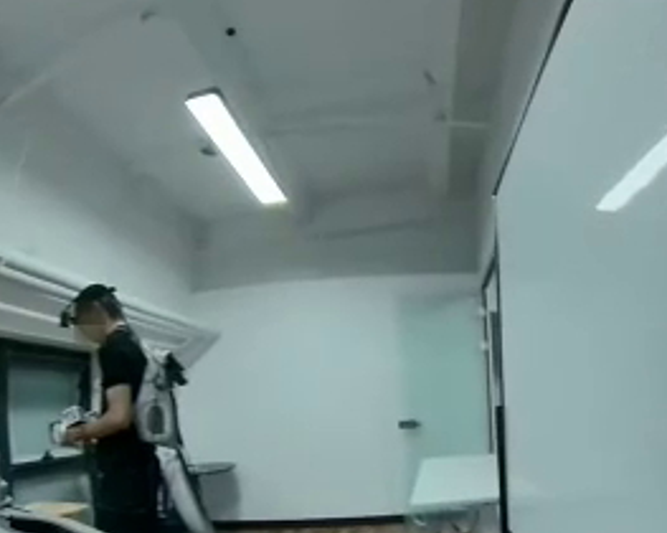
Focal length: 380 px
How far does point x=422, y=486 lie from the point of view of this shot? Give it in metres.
Approximately 1.436 metres

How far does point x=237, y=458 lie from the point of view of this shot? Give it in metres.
Approximately 3.606 metres

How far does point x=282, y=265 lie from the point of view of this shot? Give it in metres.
Approximately 4.118 metres

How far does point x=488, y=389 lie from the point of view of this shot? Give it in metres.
Approximately 3.118 metres

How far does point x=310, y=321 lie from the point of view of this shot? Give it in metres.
Approximately 3.840 metres

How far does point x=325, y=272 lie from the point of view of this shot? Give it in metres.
Approximately 3.969 metres

